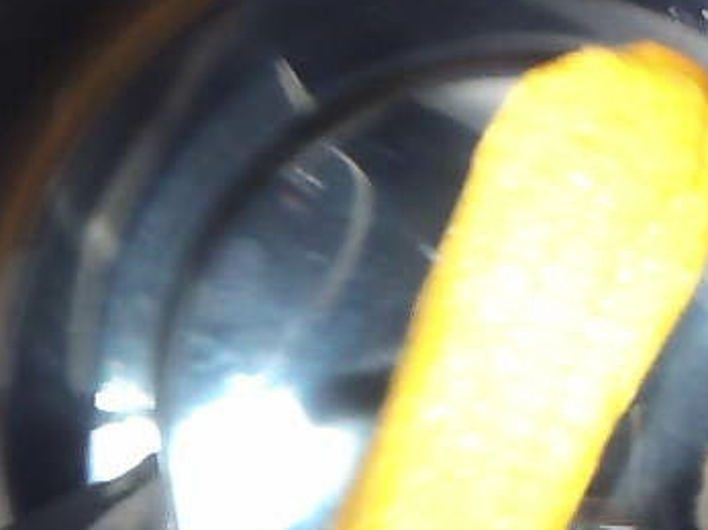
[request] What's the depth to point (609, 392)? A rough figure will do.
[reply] 5 inches
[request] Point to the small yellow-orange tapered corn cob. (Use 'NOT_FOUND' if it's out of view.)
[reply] (533, 402)
